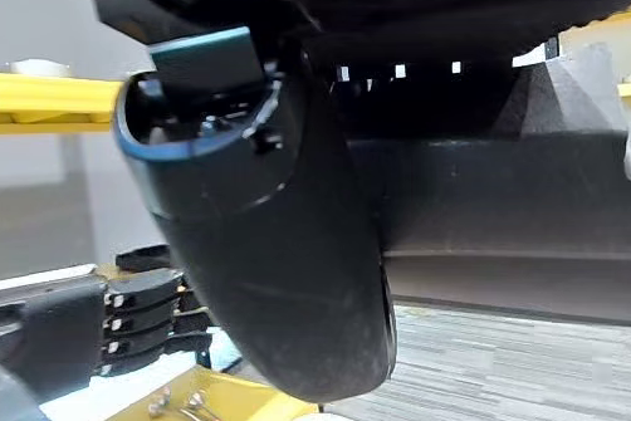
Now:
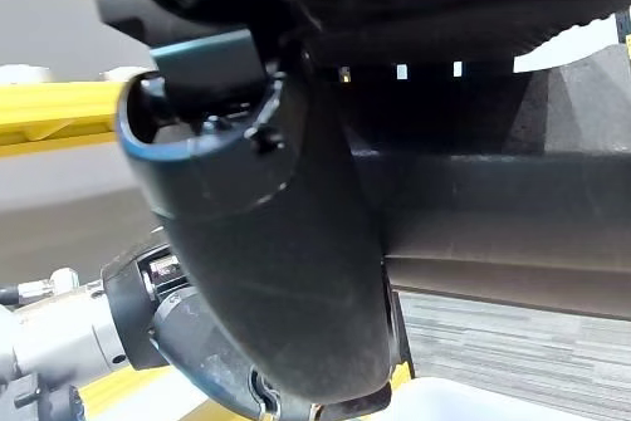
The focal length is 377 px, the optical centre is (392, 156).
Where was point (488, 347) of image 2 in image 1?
[403, 380]
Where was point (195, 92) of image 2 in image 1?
on the gripper
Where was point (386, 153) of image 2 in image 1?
moved
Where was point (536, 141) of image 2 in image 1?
moved
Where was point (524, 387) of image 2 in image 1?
out of view
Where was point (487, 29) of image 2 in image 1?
on the gripper
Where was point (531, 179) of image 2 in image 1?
moved
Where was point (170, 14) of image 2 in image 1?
on the gripper
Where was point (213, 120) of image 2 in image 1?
on the gripper
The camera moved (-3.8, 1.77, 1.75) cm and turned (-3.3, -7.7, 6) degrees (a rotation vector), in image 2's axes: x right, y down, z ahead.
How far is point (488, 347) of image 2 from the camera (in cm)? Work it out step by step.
Same point in image 1: (403, 380)
Lens distortion: small
Without the rotation = (403, 380) rotated by (3.3, 7.7, -6) degrees = (475, 350)
Disparity in x = 475 − 488 = -13 px
Pixels from centre = 475 − 392 = 83 px
Depth = (focal length × move right − pixels from centre × move ahead) ÷ disparity = (377 × (-3.8) − 83 × 1.75) ÷ (-13) = (-1432.6 − 145.25) ÷ (-13) = -1577.85 ÷ (-13) = 121.4 cm
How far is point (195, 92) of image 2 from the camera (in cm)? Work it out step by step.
Same point in image 1: it moves with the camera, so can't triangulate
Depth by eye ≈ 6.8 cm
